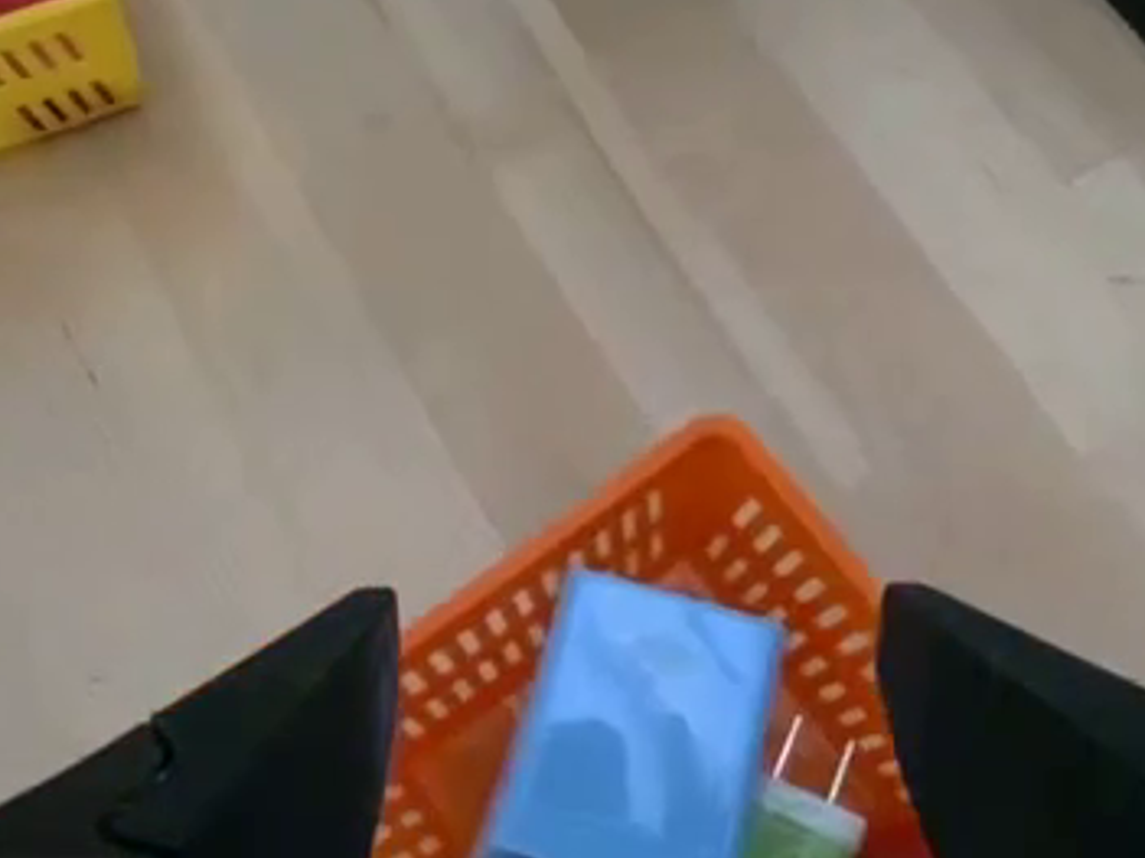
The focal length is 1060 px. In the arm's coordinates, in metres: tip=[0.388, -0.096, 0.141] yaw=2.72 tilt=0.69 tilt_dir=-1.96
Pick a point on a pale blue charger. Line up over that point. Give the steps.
Pale blue charger: at (631, 745)
Going straight down, the gripper lands at: (619, 717)
Gap right in the picture ≈ 0.002 m
Gap up in the picture ≈ -0.005 m
Picture right, in the arm's axes = (cos(yaw), sin(yaw)) = (cos(2.72), sin(2.72)) = (-0.912, 0.409)
Picture up, in the arm's axes = (-sin(yaw), cos(yaw)) = (-0.409, -0.912)
Move = gap right × picture right + gap up × picture up = 0.002 × (-0.912, 0.409) + (-0.005) × (-0.409, -0.912) = (0.000, 0.005) m
New position = tip + move = (0.388, -0.096) + (0.000, 0.005) = (0.388, -0.091) m
Distance to move = √(0.000² + 0.005²) = 0.005 m
Lined up before moving (within 0.02 m)? 0.005 < 0.02, so yes
